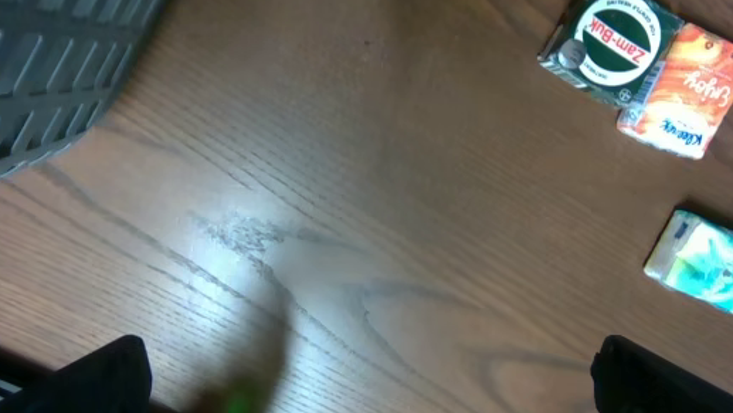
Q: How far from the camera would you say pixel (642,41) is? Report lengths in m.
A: 0.286 meters
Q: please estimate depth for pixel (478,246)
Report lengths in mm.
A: 341 millimeters
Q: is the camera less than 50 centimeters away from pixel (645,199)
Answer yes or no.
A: yes
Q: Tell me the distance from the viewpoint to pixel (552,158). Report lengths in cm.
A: 32.7 centimeters
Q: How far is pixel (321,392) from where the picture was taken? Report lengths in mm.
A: 367 millimeters
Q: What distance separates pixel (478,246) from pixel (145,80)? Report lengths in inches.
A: 10.2 inches
